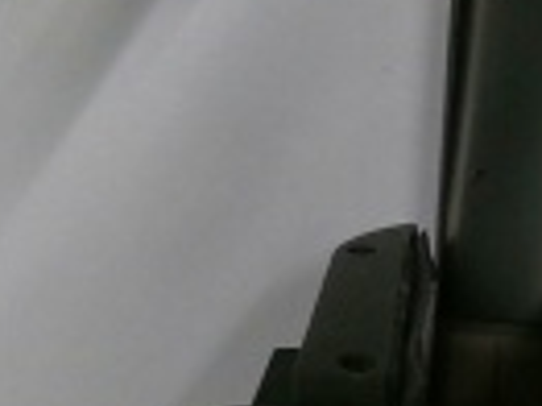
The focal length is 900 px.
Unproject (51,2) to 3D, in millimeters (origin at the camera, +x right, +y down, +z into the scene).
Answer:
(-27, -25, 126)

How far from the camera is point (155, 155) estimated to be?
12.1 cm

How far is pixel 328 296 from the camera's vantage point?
8.5cm

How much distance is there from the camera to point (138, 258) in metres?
0.120

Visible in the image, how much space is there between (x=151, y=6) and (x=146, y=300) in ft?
0.123

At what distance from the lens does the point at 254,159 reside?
11.9 centimetres

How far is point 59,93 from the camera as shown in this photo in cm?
12.5

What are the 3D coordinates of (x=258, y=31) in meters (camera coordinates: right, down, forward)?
(-0.001, -0.022, 0.120)

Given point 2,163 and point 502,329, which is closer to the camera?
point 502,329

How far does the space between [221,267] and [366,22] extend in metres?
0.036

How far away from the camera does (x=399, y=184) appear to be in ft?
0.375

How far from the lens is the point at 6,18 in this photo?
12.8 cm

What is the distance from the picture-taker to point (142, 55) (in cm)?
12.3

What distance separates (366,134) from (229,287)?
1.03 inches

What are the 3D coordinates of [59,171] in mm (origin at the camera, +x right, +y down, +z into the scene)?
(-26, -4, 124)

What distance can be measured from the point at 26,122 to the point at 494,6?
0.061 m

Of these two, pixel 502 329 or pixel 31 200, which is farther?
pixel 31 200

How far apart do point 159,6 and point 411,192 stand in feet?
0.132

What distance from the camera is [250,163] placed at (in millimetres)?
119
